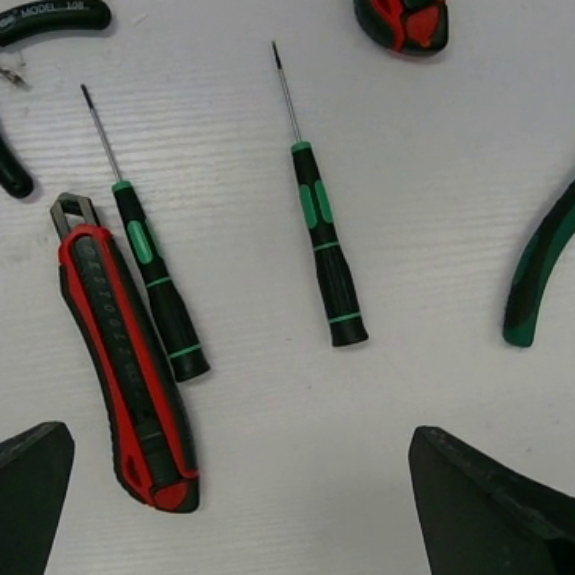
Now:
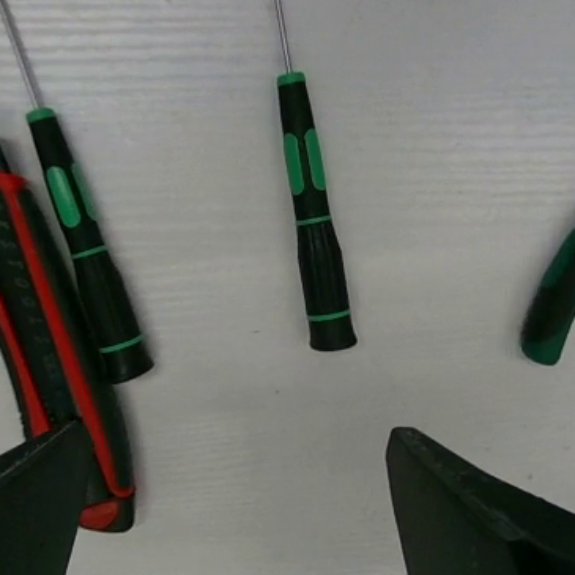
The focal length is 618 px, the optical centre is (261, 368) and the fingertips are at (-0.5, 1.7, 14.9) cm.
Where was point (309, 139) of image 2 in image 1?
[318, 187]
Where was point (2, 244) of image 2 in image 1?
[95, 280]
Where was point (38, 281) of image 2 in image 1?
[122, 305]
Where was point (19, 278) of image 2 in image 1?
[107, 304]
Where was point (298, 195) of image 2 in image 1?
[313, 228]
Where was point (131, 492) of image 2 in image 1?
[196, 476]
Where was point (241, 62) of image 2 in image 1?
[264, 139]
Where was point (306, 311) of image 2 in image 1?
[326, 317]
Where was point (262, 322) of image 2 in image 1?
[293, 330]
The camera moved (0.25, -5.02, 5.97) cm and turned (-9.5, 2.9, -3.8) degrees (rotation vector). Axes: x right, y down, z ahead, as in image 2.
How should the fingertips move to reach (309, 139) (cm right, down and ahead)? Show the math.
Same point in image 1: (318, 187)
Lens distortion: small
With the camera's turn undone = (318, 187) rotated by (9.5, -2.9, 3.8) degrees = (305, 74)
Disparity in y = 74 − 139 = -65 px
Pixels from centre = 74 − 368 = -294 px
Depth = (focal length × move down − pixels from centre × move ahead) / disparity = (618 × (-5.02) − (-294) × 5.97) / (-65) = (-3102.36 − (-1755.18)) / (-65) = -1347.18 / (-65) = 20.7 cm
Right of the camera = (x − centre x) × depth / focal length = (309 − 261) × 20.7 / 618 = 1.6 cm
Down from the camera = (y − centre y) × depth / focal length = (139 − 368) × 20.7 / 618 = -7.7 cm
From the fingertips = (right, down, depth) − fingertips = (1.6, -7.7, 20.7) − (-0.5, 1.7, 14.9) = (2.1, -9.4, 5.8) cm
Between the fingers? no
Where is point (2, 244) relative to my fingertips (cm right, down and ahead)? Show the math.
Same point in image 1: (95, 280)
Lens distortion: small
With the camera's turn undone = (95, 280) rotated by (9.5, -2.9, 3.8) degrees = (64, 157)
Disparity in y = 157 − 244 = -87 px
Pixels from centre = 157 − 368 = -211 px
Depth = (focal length × move down − pixels from centre × move ahead) / disparity = (618 × (-5.02) − (-211) × 5.97) / (-87) = (-3102.36 − (-1259.67)) / (-87) = -1842.69 / (-87) = 21.2 cm
Right of the camera = (x − centre x) × depth / focal length = (2 − 261) × 21.2 / 618 = -8.9 cm
Down from the camera = (y − centre y) × depth / focal length = (244 − 368) × 21.2 / 618 = -4.3 cm
From the fingertips = (right, down, depth) − fingertips = (-8.9, -4.3, 21.2) − (-0.5, 1.7, 14.9) = (-8.4, -6.0, 6.3) cm
Between the fingers? no
